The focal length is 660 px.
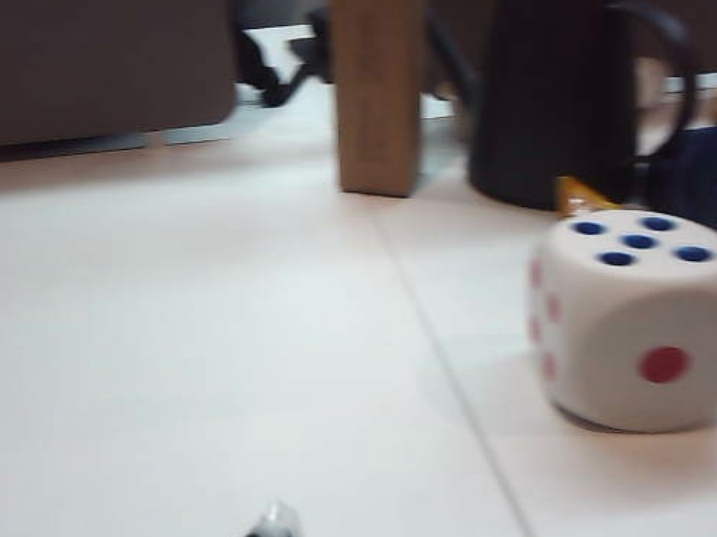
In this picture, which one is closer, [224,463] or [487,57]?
[224,463]

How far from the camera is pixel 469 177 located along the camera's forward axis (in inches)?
23.87

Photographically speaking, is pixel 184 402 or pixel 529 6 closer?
pixel 184 402

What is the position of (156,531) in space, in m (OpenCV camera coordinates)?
(-0.086, 0.112, 0.278)

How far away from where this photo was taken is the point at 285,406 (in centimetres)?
34.7

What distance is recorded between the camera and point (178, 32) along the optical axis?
0.674 metres

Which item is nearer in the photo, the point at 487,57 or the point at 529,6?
the point at 529,6

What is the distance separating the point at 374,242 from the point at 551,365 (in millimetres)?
212

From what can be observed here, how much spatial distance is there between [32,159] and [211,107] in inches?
8.00

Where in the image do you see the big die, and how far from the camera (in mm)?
[640, 321], 289 mm

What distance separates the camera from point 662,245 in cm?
30.9

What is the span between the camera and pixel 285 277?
468 mm

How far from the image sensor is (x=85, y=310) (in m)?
0.440

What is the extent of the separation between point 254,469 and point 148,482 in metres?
0.049

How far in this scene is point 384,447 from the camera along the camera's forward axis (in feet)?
1.044

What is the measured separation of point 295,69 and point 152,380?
2.239 feet

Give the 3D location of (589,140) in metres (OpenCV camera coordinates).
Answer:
(0.176, -0.098, 0.521)

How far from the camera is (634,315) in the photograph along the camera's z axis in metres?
0.288
